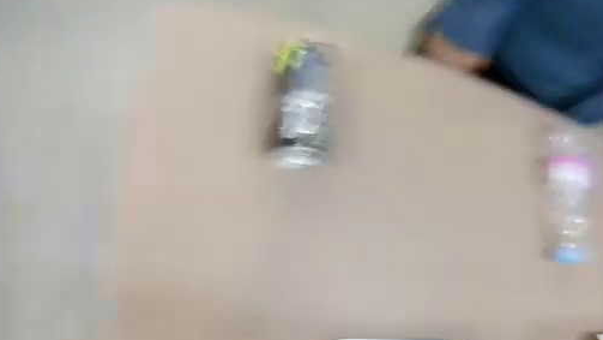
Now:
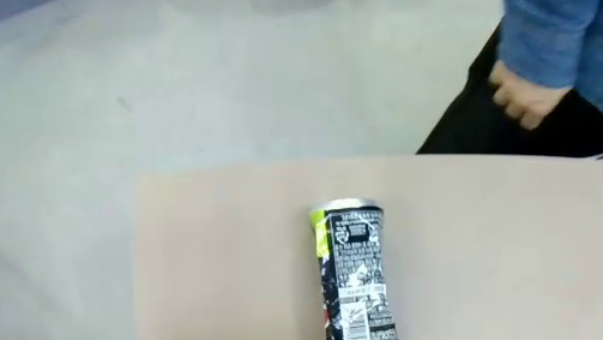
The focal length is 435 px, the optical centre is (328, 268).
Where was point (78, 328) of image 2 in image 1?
[12, 198]
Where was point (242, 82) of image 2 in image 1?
[223, 10]
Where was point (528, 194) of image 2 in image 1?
[443, 91]
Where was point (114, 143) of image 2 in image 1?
[92, 35]
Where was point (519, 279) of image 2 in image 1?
[425, 144]
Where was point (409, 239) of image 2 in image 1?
[349, 91]
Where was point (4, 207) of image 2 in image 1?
out of view
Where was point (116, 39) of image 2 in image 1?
out of view
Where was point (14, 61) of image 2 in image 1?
out of view
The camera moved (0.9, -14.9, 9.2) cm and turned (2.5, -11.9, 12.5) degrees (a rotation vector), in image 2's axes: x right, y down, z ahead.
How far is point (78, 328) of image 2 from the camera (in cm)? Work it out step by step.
In image 1: (12, 198)
Lens distortion: too large to triangulate
Depth by eye ≈ 109.6 cm
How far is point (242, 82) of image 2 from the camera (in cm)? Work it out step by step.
In image 1: (223, 10)
Lens distortion: too large to triangulate
Depth by eye ≈ 115.8 cm
